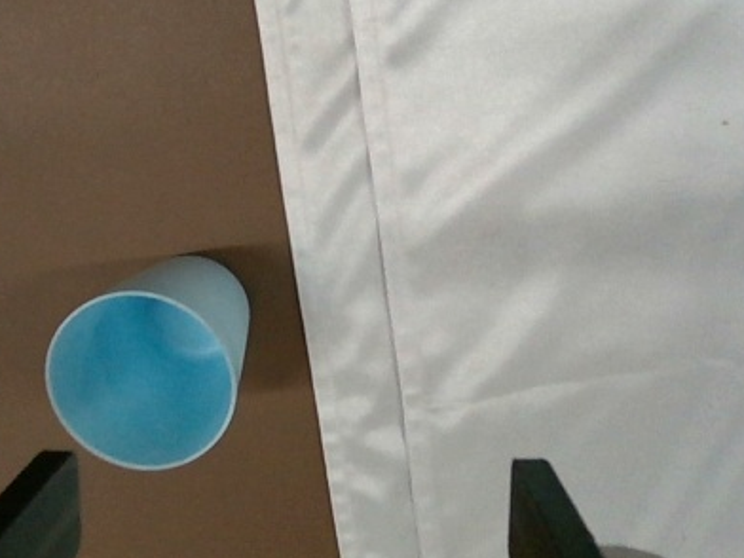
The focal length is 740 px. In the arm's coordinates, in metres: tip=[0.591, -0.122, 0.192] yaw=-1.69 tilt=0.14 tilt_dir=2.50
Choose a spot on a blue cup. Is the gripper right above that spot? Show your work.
Blue cup: pixel (150, 365)
Spot straight below the gripper: (348, 259)
Gap right in the picture ≈ -0.095 m
Gap up in the picture ≈ -0.049 m
Picture right, in the arm's axes = (cos(yaw), sin(yaw)) = (cos(-1.69), sin(-1.69)) = (-0.119, -0.993)
Picture up, in the arm's axes = (-sin(yaw), cos(yaw)) = (0.993, -0.119)
Move = gap right · picture right + gap up · picture up = -0.095 · (-0.119, -0.993) + (-0.049) · (0.993, -0.119) = (-0.037, 0.100) m
New position = tip + move = (0.591, -0.122) + (-0.037, 0.100) = (0.554, -0.022) m
Length of the move = √((-0.037)² + 0.100²) = 0.107 m
Lined up (within 0.02 m)? 0.107 ≥ 0.02, so no
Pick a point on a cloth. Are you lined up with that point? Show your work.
Cloth: pixel (640, 130)
Spot straight below the gripper: (348, 259)
Gap right in the picture ≈ 0.134 m
Gap up in the picture ≈ 0.060 m
Picture right, in the arm's axes = (cos(yaw), sin(yaw)) = (cos(-1.69), sin(-1.69)) = (-0.119, -0.993)
Picture up, in the arm's axes = (-sin(yaw), cos(yaw)) = (0.993, -0.119)
Move = gap right · picture right + gap up · picture up = 0.134 · (-0.119, -0.993) + 0.060 · (0.993, -0.119) = (0.044, -0.140) m
New position = tip + move = (0.591, -0.122) + (0.044, -0.140) = (0.635, -0.262) m
Length of the move = √(0.044² + (-0.140)²) = 0.147 m
Lined up (within 0.02 m)? 0.147 ≥ 0.02, so no
